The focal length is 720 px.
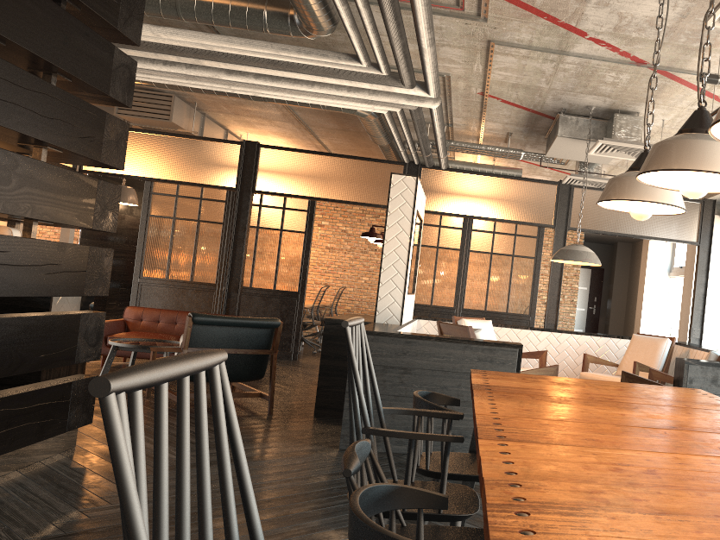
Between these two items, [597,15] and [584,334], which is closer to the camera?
[597,15]

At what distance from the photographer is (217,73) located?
21.2 feet

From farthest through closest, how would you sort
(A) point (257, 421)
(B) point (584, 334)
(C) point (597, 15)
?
(B) point (584, 334)
(A) point (257, 421)
(C) point (597, 15)

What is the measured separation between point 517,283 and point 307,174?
319 cm

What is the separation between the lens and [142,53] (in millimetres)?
6176

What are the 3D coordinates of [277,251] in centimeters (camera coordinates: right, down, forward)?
(-106, -25, 1062)

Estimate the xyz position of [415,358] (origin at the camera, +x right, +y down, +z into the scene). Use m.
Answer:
(0.39, 0.61, 5.08)

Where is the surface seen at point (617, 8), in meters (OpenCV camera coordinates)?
(1.62, -1.71, 4.43)

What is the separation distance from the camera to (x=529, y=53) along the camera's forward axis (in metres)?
5.59

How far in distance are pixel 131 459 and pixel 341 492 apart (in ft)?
11.2

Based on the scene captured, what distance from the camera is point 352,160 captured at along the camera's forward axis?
9454 mm

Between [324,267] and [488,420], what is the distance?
12319 millimetres

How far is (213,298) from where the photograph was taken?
10.7m

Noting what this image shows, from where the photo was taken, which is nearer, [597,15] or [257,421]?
[597,15]

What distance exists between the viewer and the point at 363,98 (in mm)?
6443

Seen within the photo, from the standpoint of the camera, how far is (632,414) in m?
2.31

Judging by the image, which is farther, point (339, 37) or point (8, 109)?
point (339, 37)

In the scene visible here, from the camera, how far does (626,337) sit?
321 inches

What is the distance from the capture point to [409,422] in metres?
5.07

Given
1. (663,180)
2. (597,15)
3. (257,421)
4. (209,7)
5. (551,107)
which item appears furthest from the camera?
(551,107)

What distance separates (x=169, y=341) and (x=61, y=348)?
364 cm

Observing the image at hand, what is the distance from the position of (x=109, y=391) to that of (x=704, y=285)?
364 inches

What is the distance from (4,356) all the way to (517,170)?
7149mm
